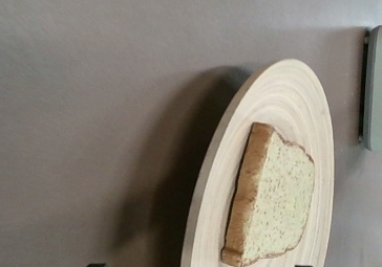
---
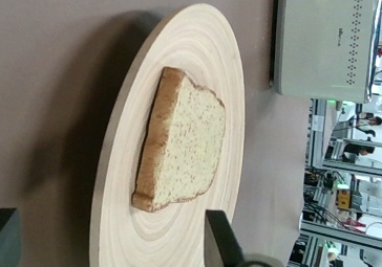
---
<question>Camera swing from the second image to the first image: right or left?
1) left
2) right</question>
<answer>1)</answer>
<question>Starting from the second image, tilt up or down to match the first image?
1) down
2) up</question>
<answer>2)</answer>
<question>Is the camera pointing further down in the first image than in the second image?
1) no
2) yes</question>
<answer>1)</answer>
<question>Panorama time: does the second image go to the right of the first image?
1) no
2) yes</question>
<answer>2)</answer>
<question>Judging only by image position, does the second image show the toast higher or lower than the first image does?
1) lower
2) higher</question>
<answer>2)</answer>
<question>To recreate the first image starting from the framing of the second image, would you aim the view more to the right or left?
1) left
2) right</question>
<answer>1)</answer>
